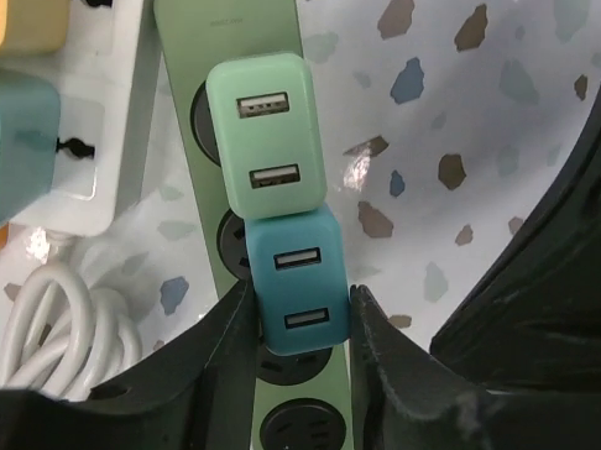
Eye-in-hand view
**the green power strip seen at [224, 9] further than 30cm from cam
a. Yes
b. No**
b

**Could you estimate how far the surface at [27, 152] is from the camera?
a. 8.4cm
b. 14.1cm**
b

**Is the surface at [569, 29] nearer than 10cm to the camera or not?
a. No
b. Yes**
a

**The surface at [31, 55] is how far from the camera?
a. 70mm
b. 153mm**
b

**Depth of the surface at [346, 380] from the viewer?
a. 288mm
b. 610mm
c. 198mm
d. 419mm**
c

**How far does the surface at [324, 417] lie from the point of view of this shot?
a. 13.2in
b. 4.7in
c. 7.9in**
c

